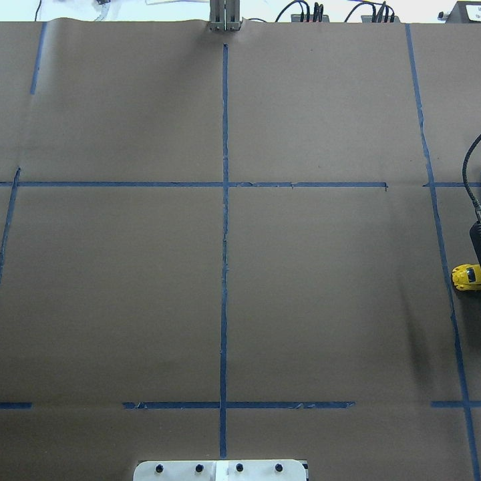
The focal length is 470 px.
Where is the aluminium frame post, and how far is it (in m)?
(224, 15), 0.993 m
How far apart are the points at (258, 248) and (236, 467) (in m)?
0.362
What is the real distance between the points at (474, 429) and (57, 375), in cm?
68.0
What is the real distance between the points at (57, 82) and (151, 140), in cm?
24.7
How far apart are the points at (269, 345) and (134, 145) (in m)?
0.469
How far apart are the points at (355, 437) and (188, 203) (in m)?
0.495
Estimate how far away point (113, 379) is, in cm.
76.7
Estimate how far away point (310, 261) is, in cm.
84.5
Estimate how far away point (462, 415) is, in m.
0.756
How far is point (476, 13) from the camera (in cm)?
109.1
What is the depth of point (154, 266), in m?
0.841
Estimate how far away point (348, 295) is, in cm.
82.3
